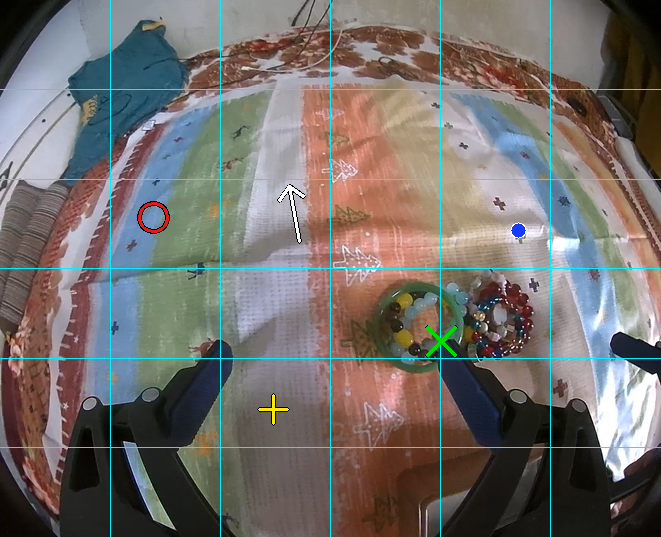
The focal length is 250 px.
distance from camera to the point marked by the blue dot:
230 mm.
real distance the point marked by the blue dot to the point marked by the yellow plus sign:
302 mm.
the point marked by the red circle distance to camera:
267 mm.
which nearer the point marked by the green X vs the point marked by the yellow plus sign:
The point marked by the yellow plus sign.
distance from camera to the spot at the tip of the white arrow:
277 mm.
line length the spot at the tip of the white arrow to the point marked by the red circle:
189 mm.
